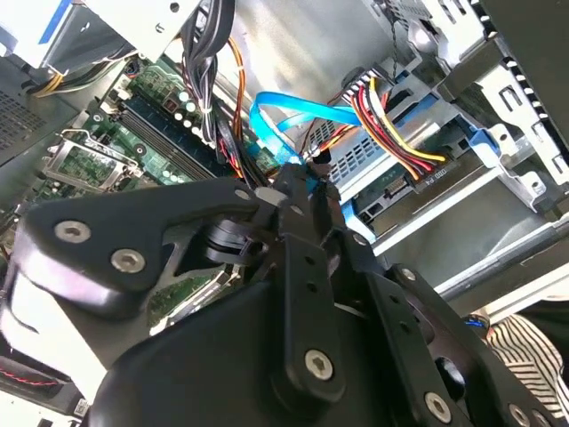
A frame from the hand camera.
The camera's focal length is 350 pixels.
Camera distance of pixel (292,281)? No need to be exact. The camera is separated from pixel (292,281) by 8 cm.
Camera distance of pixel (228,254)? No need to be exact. The camera is separated from pixel (228,254) by 11 cm.
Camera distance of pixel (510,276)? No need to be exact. The camera is separated from pixel (510,276) by 20 cm.
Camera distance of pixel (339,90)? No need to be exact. The camera is separated from pixel (339,90) by 31 cm.
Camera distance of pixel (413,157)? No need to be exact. The camera is separated from pixel (413,157) by 18 cm.
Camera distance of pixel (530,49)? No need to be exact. The camera is separated from pixel (530,49) by 13 cm.
